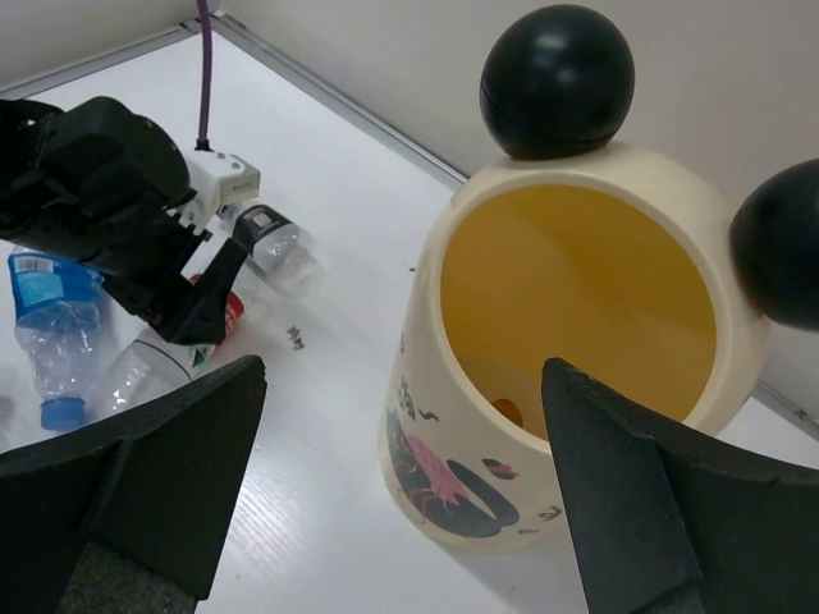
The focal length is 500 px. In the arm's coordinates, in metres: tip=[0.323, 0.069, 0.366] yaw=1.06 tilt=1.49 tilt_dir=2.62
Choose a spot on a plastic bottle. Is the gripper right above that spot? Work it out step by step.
Plastic bottle: at (151, 367)
Where the gripper would land: (351, 556)
Gap right in the picture ≈ -0.198 m
Gap up in the picture ≈ 0.146 m
Picture right, in the arm's axes = (cos(yaw), sin(yaw)) = (cos(1.06), sin(1.06)) = (0.489, 0.872)
Picture up, in the arm's axes = (-sin(yaw), cos(yaw)) = (-0.872, 0.489)
Move = gap right * picture right + gap up * picture up = -0.198 * (0.489, 0.872) + 0.146 * (-0.872, 0.489) = (-0.224, -0.101) m
Goal = tip + move = (0.323, 0.069) + (-0.224, -0.101) = (0.099, -0.032) m
Distance to move = sqrt((-0.224)^2 + (-0.101)^2) = 0.246 m
Lined up (within 0.02 m)? 0.246 >= 0.02, so no
